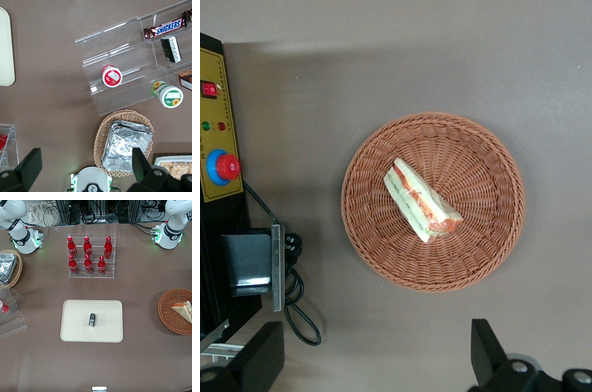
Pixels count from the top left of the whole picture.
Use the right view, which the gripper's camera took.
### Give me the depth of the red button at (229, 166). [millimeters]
about 518 mm

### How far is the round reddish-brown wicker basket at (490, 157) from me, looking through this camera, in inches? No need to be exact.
about 20 in

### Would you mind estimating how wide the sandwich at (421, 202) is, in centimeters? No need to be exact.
about 6 cm

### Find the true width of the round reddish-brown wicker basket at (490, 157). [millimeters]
about 291 mm

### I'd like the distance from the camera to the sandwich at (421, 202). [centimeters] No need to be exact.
about 47 cm

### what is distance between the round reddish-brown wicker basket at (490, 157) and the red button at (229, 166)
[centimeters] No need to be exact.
about 42 cm

